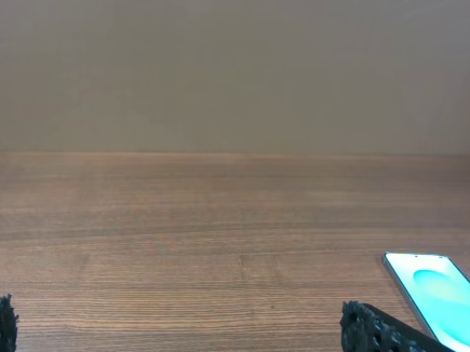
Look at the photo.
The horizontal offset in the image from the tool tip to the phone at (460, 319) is 9.6 in to the right.
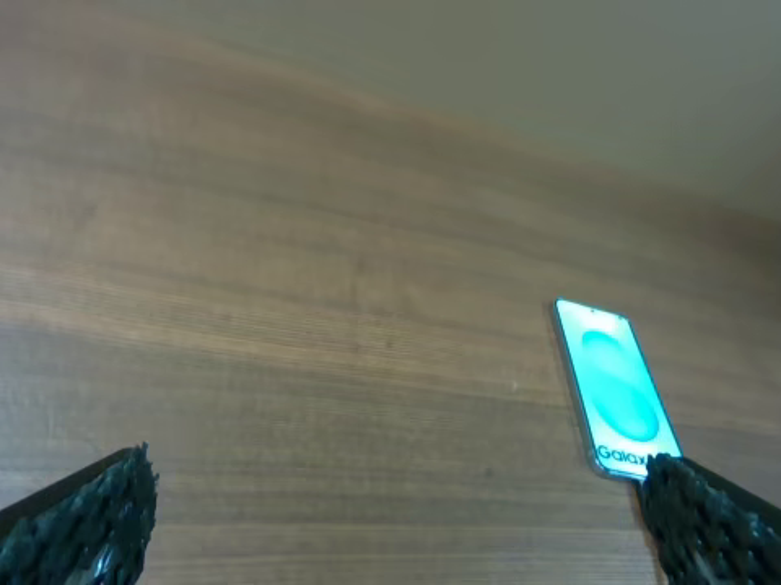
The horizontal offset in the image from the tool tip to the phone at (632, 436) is 5.6 in to the right.
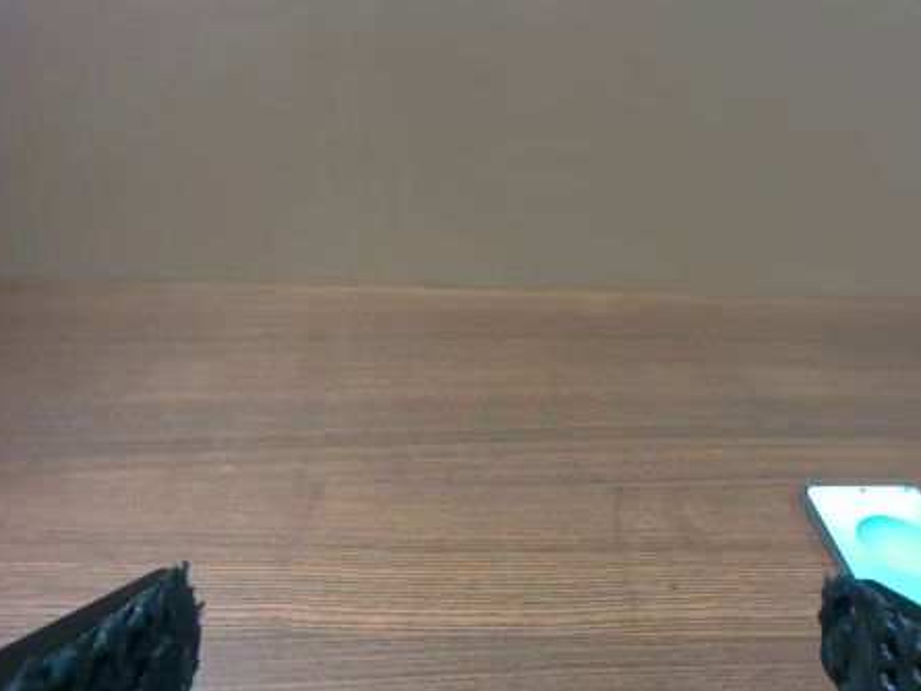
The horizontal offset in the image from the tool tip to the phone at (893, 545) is 7.6 in to the right.
